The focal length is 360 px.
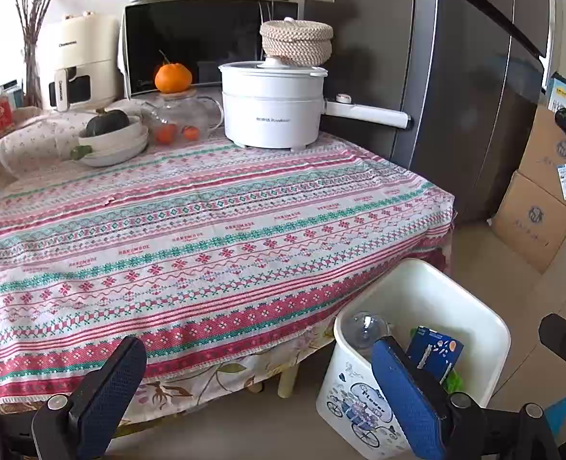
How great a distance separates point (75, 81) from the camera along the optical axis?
1.900ft

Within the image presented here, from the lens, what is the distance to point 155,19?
21.05 inches

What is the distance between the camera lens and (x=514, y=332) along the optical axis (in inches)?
25.98

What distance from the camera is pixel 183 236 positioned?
375 millimetres

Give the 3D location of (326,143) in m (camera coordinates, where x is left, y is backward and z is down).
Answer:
(-0.104, -0.693, -0.207)

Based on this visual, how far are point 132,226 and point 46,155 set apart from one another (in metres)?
0.478

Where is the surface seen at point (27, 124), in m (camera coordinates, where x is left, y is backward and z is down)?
(0.682, -0.557, -0.314)

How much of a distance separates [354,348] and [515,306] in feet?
2.665

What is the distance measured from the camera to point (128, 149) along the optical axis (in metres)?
0.550

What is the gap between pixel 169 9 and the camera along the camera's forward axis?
1.747 feet

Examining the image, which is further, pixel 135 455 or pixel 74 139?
pixel 74 139

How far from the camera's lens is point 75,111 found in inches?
23.67

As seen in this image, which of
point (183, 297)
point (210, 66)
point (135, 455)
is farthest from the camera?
point (210, 66)

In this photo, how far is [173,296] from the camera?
0.929 feet

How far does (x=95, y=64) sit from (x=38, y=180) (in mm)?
353

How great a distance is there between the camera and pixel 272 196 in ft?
1.565

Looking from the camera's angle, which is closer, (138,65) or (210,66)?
(138,65)

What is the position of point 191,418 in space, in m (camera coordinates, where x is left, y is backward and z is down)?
(0.163, -0.447, 0.341)

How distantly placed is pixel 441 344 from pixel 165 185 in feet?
1.687

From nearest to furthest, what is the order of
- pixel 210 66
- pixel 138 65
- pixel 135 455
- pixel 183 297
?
pixel 183 297 → pixel 135 455 → pixel 138 65 → pixel 210 66

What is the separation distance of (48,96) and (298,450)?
1.025 metres

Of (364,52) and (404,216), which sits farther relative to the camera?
(364,52)

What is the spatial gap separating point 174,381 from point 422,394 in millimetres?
255
